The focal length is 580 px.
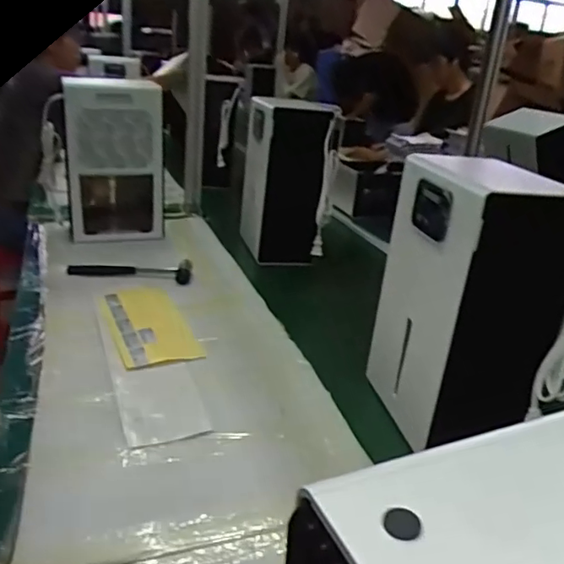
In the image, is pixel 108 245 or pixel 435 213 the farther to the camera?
pixel 108 245

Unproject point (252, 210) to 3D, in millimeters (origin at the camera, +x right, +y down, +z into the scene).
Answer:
(-76, -180, 1459)

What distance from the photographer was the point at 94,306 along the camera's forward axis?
40.62 inches

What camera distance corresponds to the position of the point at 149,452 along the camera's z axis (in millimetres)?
687

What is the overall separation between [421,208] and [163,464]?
42.7 centimetres

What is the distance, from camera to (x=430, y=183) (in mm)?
701

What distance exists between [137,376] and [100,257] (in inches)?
20.67

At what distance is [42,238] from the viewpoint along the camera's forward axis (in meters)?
1.368

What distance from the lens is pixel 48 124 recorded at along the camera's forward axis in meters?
1.240

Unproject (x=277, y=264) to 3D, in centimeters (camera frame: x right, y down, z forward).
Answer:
(-1.1, -4.0, 134.3)

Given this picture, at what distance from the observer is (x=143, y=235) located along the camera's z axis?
134.6 cm

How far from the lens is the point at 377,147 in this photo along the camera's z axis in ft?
8.993

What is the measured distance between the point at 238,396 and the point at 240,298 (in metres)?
0.324

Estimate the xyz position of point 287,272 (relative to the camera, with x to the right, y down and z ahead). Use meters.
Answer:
(0.013, -0.022, 1.321)

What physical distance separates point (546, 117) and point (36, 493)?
55.95 inches

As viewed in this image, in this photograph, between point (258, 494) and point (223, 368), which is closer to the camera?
point (258, 494)

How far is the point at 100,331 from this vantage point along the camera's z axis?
0.959 metres

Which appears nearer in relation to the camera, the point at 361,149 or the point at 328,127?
the point at 328,127

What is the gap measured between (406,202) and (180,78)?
171.3 centimetres

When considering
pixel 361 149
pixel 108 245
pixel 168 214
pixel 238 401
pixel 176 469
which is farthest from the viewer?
pixel 361 149

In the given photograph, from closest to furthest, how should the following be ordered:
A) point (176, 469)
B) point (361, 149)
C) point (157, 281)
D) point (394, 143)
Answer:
point (176, 469) < point (157, 281) < point (394, 143) < point (361, 149)

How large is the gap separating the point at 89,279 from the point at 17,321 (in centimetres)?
17.3

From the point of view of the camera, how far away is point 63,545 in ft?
1.828
